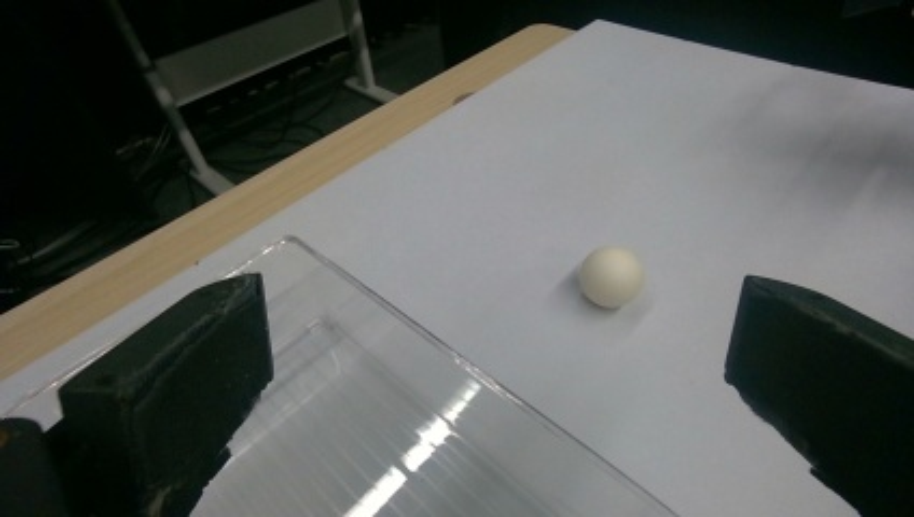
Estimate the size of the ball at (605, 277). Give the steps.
Physical span ≈ 4.1 cm
Edge pixels: (576, 277), (643, 277)
Span in pixels = 643 - 576 = 67 px
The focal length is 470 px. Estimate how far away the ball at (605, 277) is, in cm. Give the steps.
Distance from the camera = focal length · physical span / span in pixels = 470 · 4.1 / 67 = 28.8 cm
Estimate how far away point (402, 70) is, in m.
2.161
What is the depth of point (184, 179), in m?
1.662
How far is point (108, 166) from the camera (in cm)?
118.7
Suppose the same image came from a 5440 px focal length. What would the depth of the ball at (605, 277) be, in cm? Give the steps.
Distance from the camera = focal length · physical span / span in pixels = 5440 · 4.1 / 67 = 332.9 cm
